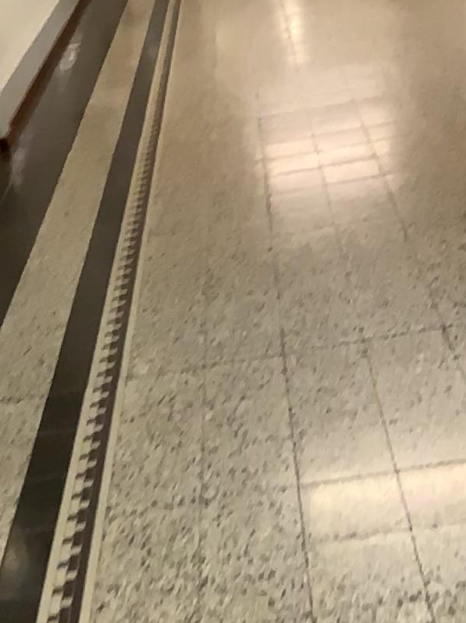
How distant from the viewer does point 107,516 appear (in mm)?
2603

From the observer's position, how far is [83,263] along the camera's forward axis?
396 centimetres

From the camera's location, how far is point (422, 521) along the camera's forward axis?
2.39 metres

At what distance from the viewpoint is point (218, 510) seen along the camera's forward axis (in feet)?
8.35

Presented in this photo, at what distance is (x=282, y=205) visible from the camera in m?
4.05

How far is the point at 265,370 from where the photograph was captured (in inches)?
121

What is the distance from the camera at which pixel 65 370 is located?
3.27 metres
